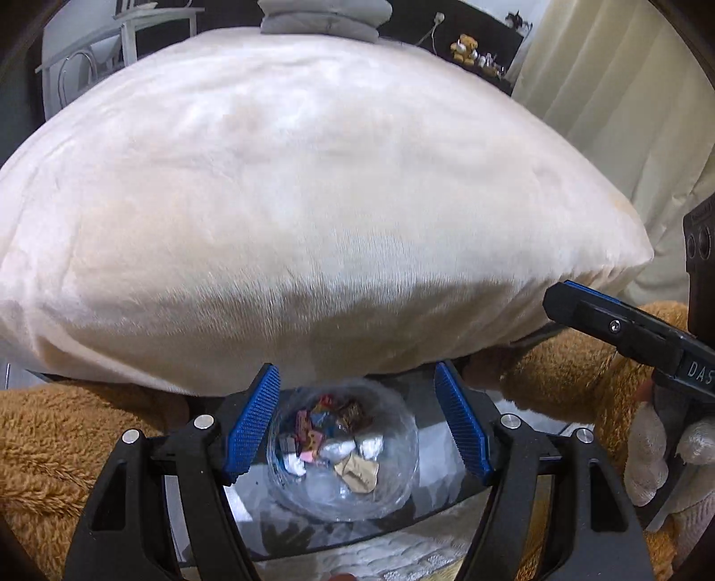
How far is the spot at pixel x=425, y=273 from where the picture was taken (cm)? Digits only.
17.9

Using depth, how far is the spot at pixel x=255, y=95 from the spot at pixel x=283, y=436 (cm)? Digits only.
52.2

Of the two, the spot at pixel x=216, y=335 and the spot at pixel x=416, y=226, which one is farther back?
spot at pixel x=416, y=226

Tell me whether the spot at pixel x=548, y=227 is closer to the camera than the spot at pixel x=283, y=436.
Yes

Checking: how far is the spot at pixel x=255, y=95 from my camera right now (cm)? Digits only.
21.4

